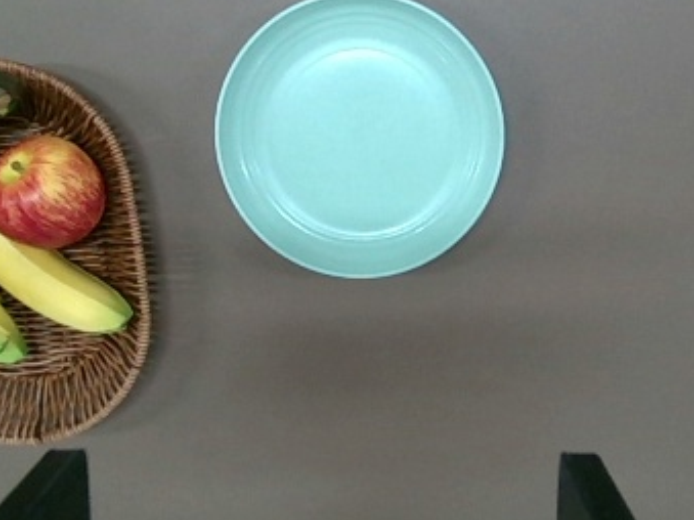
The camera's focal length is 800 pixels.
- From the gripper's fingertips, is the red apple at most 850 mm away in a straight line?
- yep
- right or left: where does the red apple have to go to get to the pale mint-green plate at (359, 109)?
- right
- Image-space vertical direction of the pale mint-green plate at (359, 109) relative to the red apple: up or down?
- up
